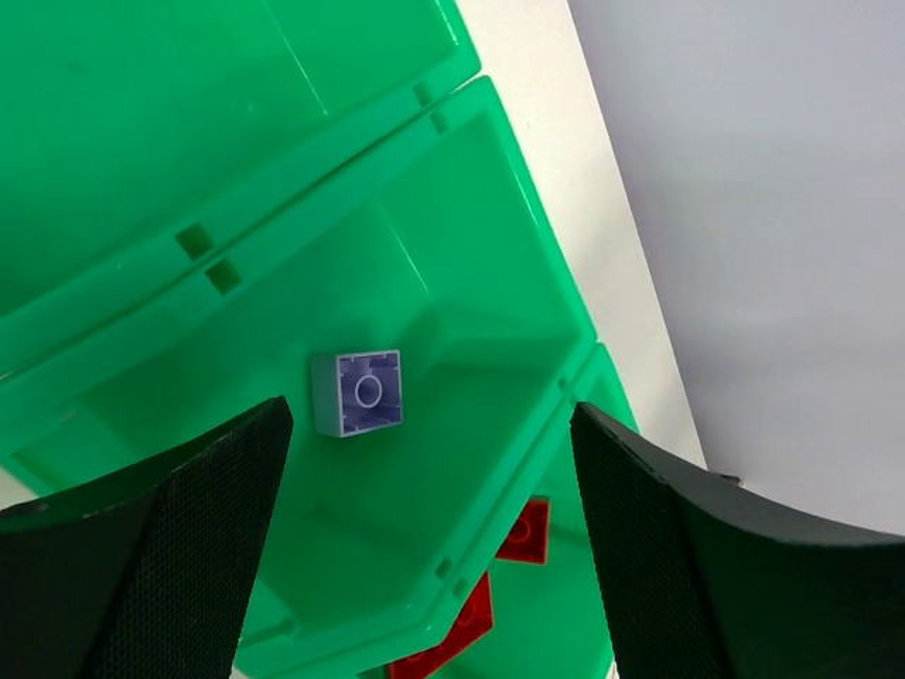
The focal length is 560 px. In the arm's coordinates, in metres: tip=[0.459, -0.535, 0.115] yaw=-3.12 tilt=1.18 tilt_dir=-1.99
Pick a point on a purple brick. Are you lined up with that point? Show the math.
Purple brick: pixel (361, 392)
Going straight down, the gripper lands at: (266, 405)
Error right in the image: about 0.032 m
Error up in the image: about 0.005 m
Image right, in the arm's axes = (cos(yaw), sin(yaw)) = (cos(-3.12), sin(-3.12)) = (-1.000, -0.022)
Image up, in the arm's axes = (-sin(yaw), cos(yaw)) = (0.022, -1.000)
Move = error right * image right + error up * image up = 0.032 * (-1.000, -0.022) + 0.005 * (0.022, -1.000) = (-0.032, -0.006) m
New position = tip + move = (0.459, -0.535) + (-0.032, -0.006) = (0.427, -0.541) m
Distance to move = sqrt((-0.032)^2 + (-0.006)^2) = 0.033 m
Lined up (within 0.02 m)? 0.033 >= 0.02, so no
